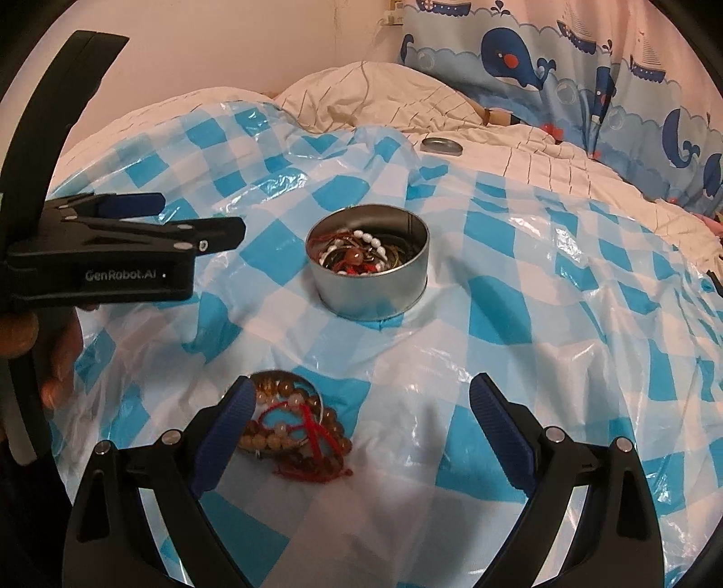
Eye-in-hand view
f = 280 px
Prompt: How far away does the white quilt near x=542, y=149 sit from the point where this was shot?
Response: 586 millimetres

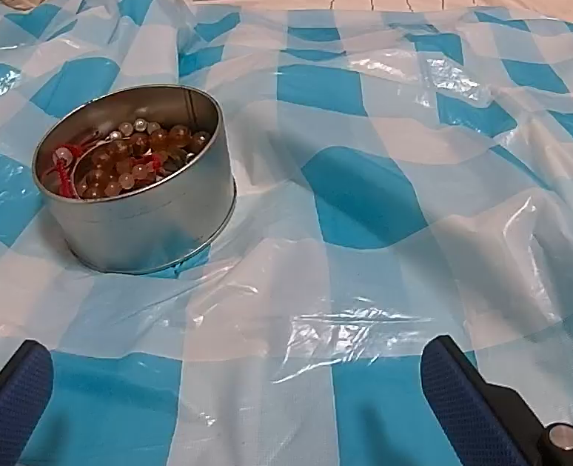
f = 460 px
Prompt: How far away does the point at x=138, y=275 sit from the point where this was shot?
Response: 203 millimetres

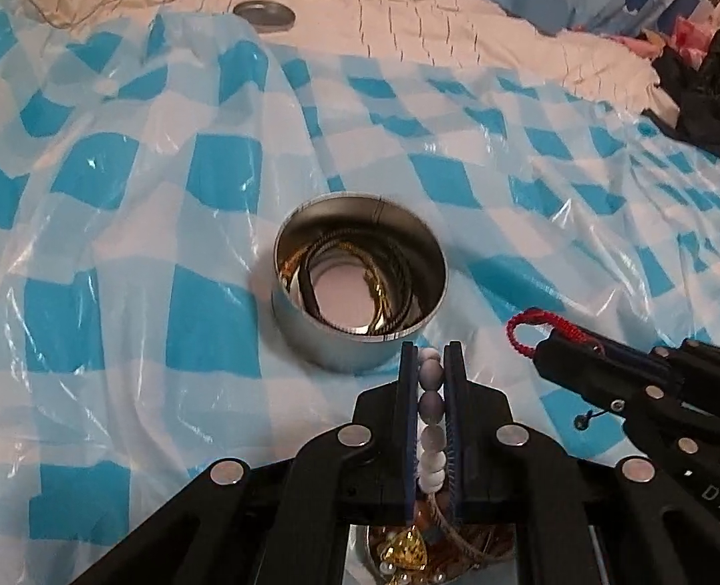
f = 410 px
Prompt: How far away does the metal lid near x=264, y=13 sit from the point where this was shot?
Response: 519 millimetres

